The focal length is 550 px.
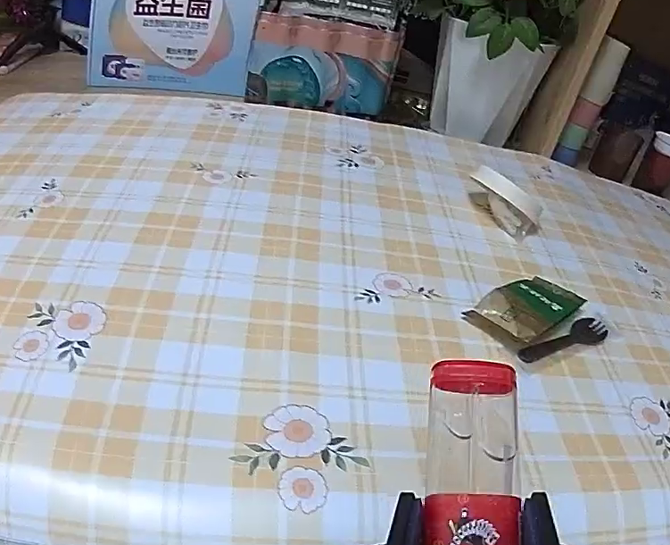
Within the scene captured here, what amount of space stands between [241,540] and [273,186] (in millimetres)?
351

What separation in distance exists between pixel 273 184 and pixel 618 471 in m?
0.40

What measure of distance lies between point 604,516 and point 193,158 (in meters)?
0.50

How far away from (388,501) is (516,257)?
305mm

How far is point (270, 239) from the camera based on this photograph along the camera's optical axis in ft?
1.50

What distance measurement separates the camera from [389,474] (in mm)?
290

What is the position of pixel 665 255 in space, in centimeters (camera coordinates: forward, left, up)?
(59.8, -40.8, 3.3)

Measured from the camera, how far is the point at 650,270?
554 mm

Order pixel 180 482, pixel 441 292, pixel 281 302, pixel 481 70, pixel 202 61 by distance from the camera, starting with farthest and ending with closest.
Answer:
pixel 202 61 → pixel 481 70 → pixel 441 292 → pixel 281 302 → pixel 180 482

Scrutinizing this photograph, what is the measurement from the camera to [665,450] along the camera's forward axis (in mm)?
331

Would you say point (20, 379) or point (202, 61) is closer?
point (20, 379)

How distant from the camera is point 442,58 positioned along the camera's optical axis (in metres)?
0.76

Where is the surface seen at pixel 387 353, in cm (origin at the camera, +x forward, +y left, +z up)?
(37.0, -3.6, -5.5)

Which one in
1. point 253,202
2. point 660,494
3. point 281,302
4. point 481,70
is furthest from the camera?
point 481,70

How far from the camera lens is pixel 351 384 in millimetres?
341

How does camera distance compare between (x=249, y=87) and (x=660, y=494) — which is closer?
(x=660, y=494)

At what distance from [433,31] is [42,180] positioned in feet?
2.22

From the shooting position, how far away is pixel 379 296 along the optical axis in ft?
1.38

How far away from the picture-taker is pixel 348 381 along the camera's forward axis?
34.4 cm

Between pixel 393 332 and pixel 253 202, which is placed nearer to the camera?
pixel 393 332

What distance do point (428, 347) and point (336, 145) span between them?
33.7 centimetres

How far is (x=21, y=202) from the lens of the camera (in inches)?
17.87

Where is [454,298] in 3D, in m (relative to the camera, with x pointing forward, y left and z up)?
(0.433, -0.096, -0.021)
